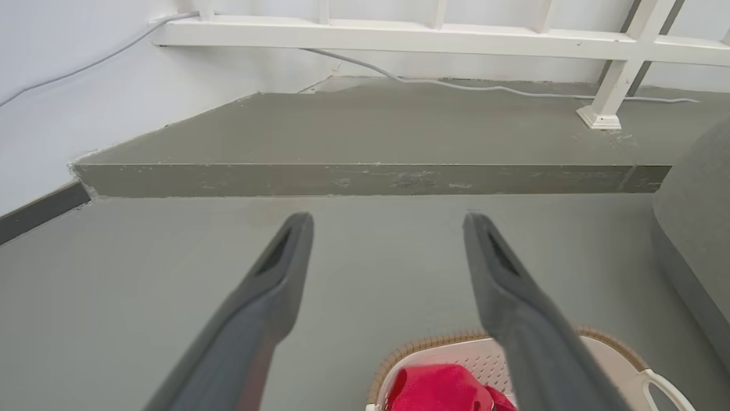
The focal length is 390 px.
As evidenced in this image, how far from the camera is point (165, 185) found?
679mm

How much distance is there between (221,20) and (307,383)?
0.574 meters

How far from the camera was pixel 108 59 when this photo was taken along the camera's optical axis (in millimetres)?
592

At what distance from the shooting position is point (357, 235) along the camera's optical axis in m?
0.651

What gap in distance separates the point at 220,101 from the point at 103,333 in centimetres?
47.6

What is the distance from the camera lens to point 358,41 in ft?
2.136

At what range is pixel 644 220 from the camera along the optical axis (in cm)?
70.0

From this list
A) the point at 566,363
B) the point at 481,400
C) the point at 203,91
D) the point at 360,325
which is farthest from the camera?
the point at 203,91

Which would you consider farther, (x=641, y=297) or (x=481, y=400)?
(x=641, y=297)

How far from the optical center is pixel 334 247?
0.630 meters

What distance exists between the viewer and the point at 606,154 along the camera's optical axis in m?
0.728

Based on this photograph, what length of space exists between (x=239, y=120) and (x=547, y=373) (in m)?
0.775

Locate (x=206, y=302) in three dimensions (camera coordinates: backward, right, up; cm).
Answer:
(-55.1, -22.5, -13.9)

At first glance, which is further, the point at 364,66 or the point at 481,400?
the point at 364,66

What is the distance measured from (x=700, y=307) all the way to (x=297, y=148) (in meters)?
0.657

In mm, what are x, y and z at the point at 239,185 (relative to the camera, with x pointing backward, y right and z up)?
(-686, -223, 36)

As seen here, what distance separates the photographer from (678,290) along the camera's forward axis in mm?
545

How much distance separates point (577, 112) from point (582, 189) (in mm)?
211

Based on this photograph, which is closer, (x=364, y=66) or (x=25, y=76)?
(x=25, y=76)

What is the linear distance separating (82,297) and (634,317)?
2.653 feet

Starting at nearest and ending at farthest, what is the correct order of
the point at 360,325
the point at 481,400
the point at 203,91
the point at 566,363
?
the point at 566,363 → the point at 481,400 → the point at 360,325 → the point at 203,91

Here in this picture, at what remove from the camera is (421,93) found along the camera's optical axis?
34.39 inches

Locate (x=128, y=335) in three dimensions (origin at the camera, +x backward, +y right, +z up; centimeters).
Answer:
(-51.3, -31.6, -17.4)
